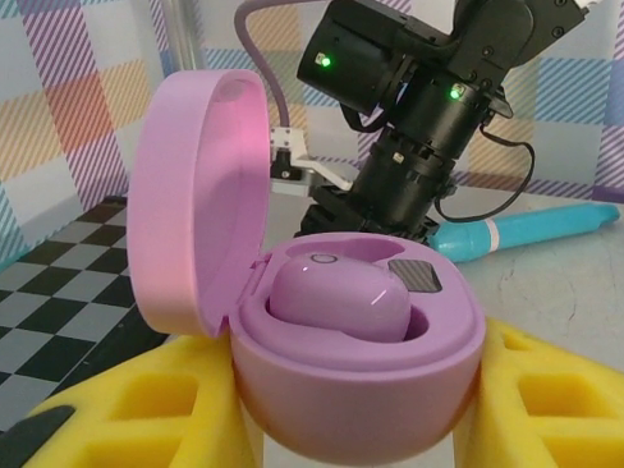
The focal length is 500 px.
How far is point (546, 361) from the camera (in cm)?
6.9
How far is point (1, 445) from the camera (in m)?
0.052
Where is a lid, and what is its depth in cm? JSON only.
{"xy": [187, 138], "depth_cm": 5.8}
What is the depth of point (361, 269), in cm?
7.3
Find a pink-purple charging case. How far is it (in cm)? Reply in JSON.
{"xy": [340, 398], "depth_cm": 6.0}
